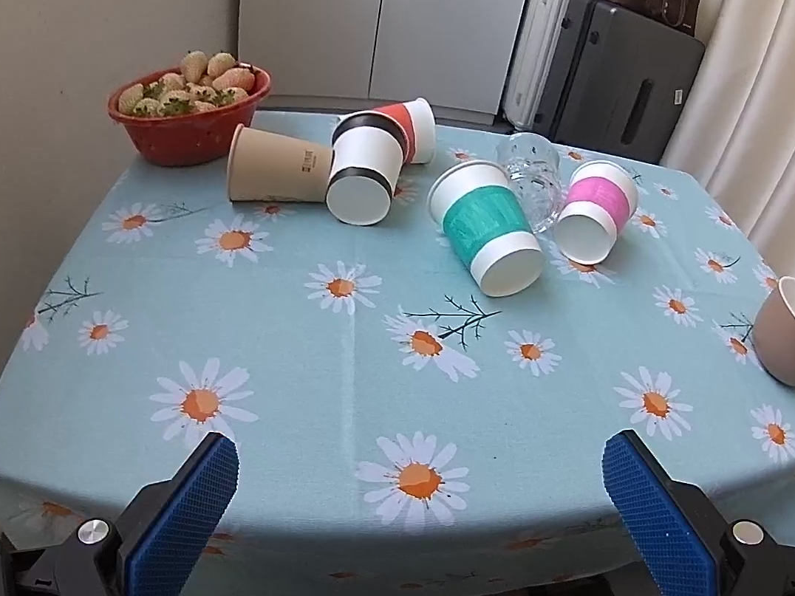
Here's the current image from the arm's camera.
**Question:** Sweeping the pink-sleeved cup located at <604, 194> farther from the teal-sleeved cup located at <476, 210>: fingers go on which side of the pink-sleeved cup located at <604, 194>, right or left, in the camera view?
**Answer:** Left.

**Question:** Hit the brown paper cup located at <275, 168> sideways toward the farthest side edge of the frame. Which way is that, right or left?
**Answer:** Right.

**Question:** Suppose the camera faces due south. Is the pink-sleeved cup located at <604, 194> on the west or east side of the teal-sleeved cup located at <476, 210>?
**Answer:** West.

